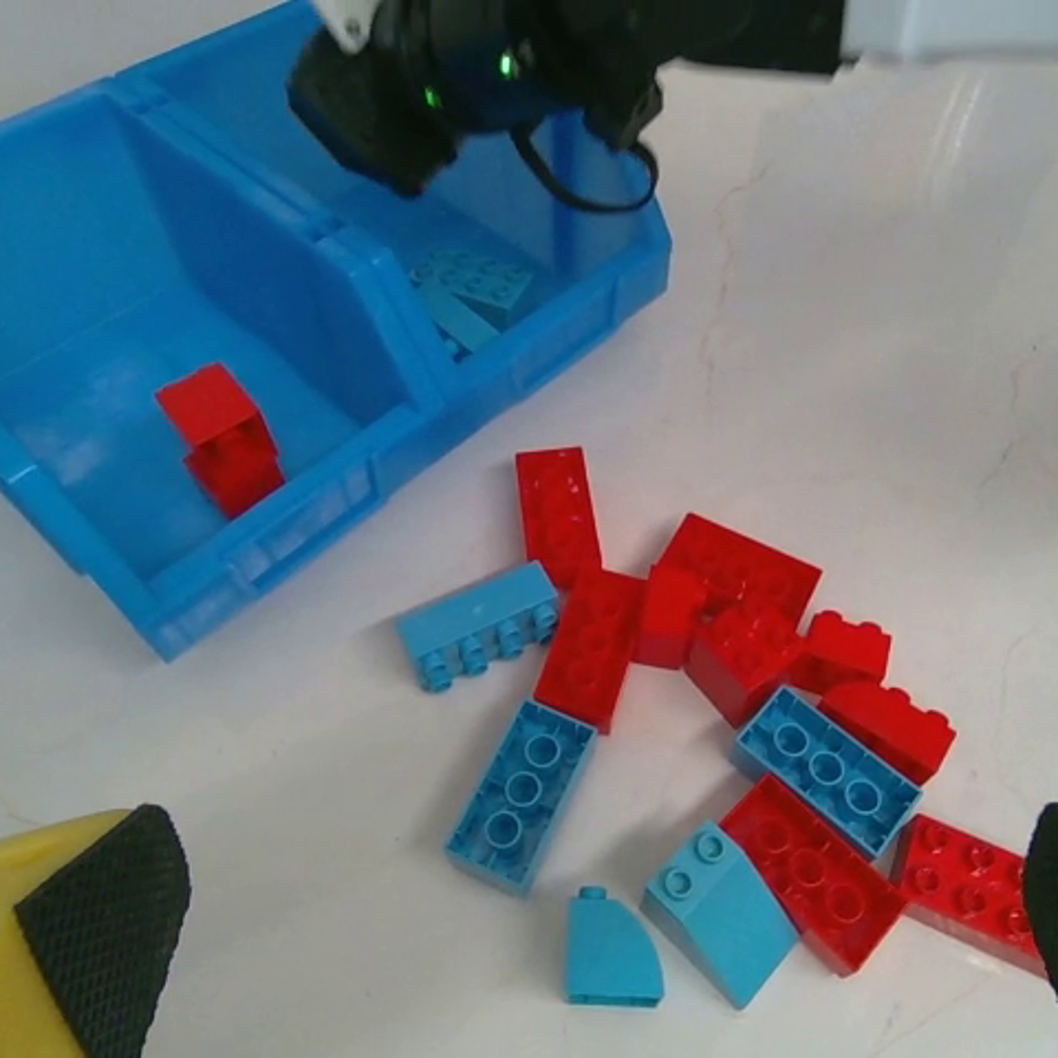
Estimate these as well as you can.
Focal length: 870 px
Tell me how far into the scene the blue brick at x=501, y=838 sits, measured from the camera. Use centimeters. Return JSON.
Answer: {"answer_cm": 30.9}
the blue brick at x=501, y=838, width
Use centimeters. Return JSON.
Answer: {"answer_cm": 3.3}
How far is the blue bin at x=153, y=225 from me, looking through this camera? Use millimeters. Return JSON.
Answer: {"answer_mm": 460}
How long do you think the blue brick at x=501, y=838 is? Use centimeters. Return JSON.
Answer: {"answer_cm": 6.5}
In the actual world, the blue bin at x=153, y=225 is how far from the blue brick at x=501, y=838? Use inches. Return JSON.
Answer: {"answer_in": 14.6}
